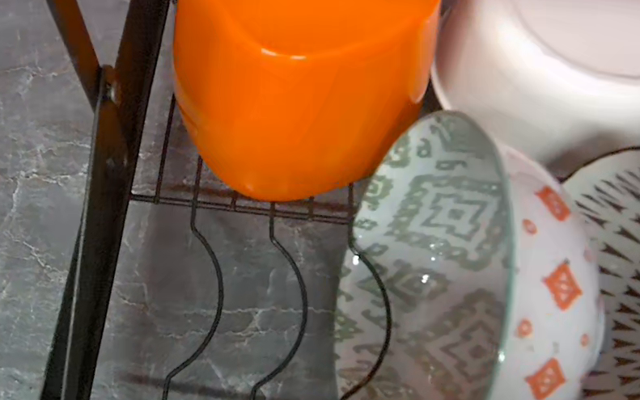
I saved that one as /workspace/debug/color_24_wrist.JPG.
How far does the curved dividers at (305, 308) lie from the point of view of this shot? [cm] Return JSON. {"estimate_cm": 25.8}
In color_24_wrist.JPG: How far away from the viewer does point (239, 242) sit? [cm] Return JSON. {"estimate_cm": 26.6}
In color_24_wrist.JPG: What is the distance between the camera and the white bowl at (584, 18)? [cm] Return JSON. {"estimate_cm": 24.3}
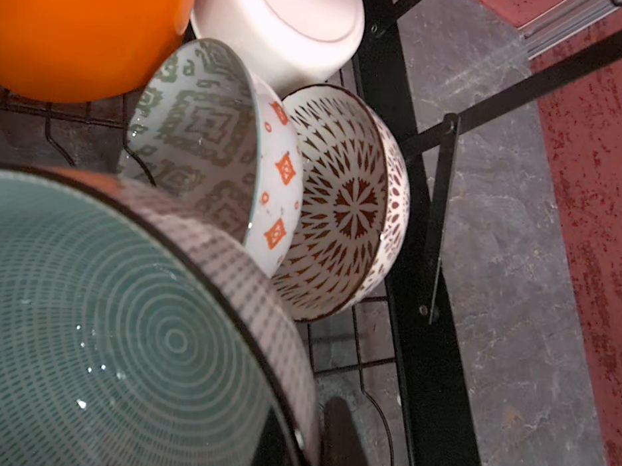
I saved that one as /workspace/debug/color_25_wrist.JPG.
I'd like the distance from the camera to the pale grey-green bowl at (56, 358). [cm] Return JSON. {"estimate_cm": 13.3}
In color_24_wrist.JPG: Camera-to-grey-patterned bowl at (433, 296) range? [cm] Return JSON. {"estimate_cm": 24.6}
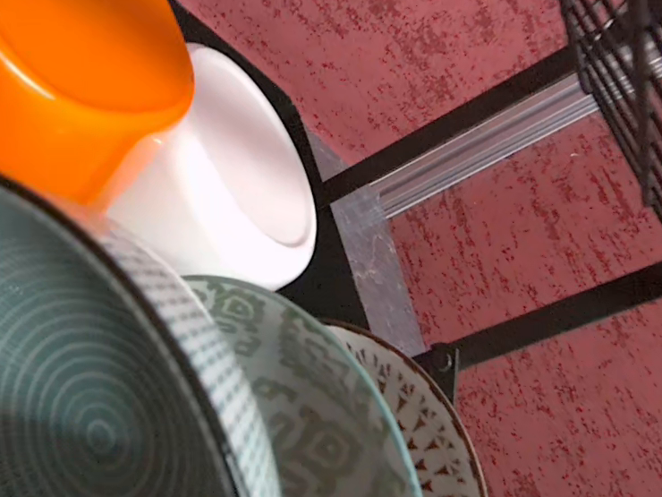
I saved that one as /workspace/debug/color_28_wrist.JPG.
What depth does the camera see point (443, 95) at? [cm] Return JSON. {"estimate_cm": 65.6}
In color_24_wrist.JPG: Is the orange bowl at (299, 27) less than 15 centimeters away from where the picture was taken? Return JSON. {"estimate": false}
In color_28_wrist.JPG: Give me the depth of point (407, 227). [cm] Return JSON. {"estimate_cm": 76.1}
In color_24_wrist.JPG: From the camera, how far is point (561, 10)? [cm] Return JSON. {"estimate_cm": 24.3}
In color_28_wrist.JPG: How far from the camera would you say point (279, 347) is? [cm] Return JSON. {"estimate_cm": 15.2}
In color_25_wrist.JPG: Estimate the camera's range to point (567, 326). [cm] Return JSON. {"estimate_cm": 47.9}
